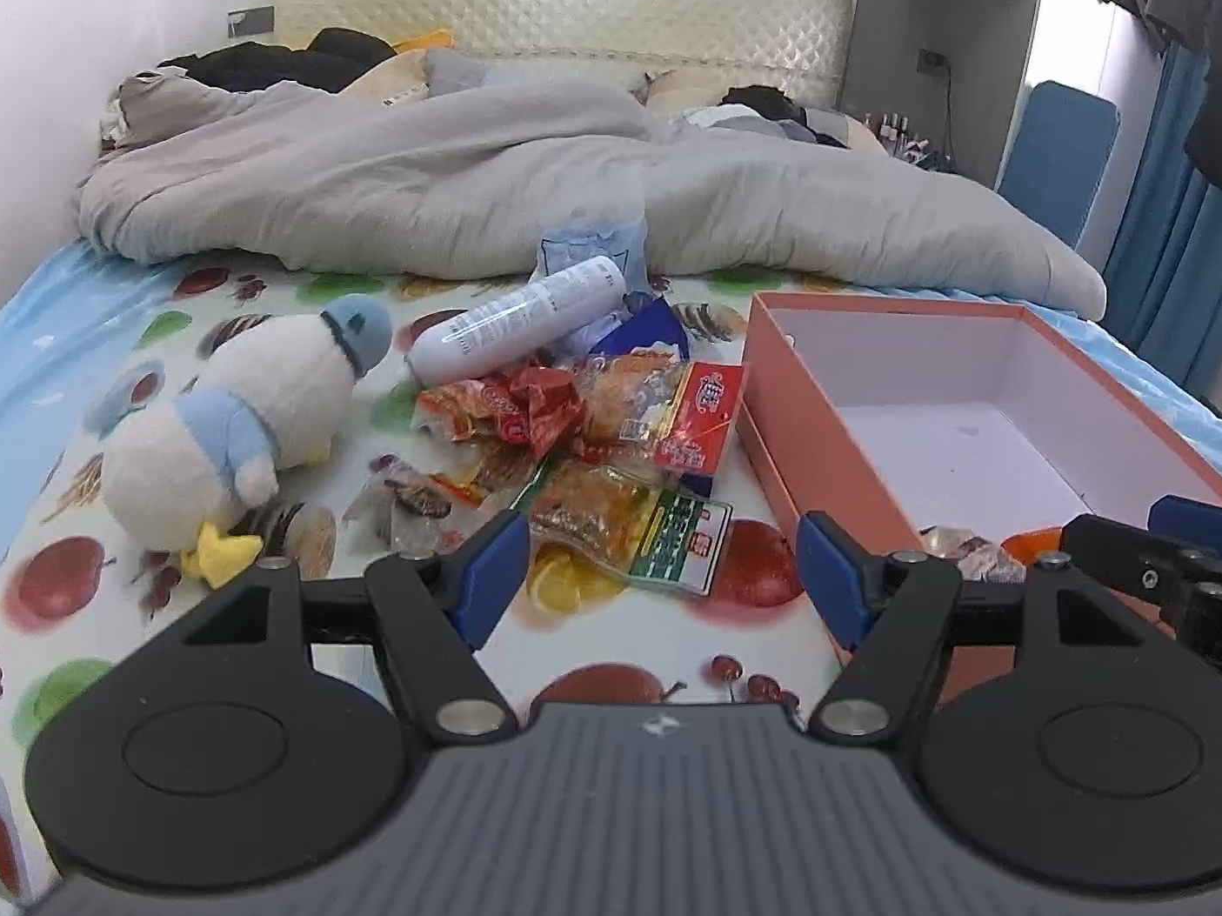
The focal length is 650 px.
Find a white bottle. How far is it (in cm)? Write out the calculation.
Location: (503, 330)
Endpoints: (505, 296), (530, 352)
Size in pixels = √((530 − 505)² + (352 − 296)²) = 61 px
Actual size ≈ 5.5 cm
Depth = focal length × actual size ÷ size in pixels = 650 × 5.5 ÷ 61 = 58.6 cm
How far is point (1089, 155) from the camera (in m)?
1.451
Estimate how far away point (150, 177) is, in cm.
67.6
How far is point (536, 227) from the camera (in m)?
0.726
